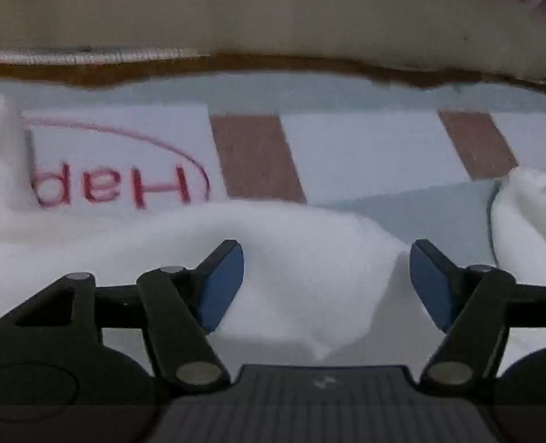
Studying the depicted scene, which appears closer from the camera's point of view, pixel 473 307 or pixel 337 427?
pixel 337 427

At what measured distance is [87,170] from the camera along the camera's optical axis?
0.701 ft

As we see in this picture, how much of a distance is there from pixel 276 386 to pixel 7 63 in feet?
0.82

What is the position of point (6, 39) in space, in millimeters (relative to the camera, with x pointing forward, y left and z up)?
(198, 159, 98)

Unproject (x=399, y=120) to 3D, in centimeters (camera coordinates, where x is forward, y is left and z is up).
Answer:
(30.0, -9.2, 7.4)

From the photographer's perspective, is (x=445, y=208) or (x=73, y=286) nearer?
(x=73, y=286)

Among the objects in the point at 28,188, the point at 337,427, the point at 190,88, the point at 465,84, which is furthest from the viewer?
the point at 465,84

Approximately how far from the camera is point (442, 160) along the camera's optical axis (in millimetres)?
297

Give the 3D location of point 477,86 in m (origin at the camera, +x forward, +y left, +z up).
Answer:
(0.349, -0.187, 0.121)

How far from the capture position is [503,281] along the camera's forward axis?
0.305 feet

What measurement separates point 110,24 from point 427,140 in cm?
23.4

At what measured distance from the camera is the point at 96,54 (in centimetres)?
22.8

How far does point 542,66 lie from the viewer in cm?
30.8

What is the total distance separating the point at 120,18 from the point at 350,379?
21.9cm

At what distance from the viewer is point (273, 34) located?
23.9cm

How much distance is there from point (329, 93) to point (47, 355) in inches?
10.35

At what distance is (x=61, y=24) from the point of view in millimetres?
200

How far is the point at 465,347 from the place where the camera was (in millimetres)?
70

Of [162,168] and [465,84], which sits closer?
[162,168]

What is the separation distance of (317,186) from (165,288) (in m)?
0.17

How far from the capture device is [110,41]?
22.0cm

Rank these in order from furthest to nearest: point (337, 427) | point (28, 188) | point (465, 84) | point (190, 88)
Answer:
point (465, 84)
point (190, 88)
point (28, 188)
point (337, 427)

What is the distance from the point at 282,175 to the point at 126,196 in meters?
0.09
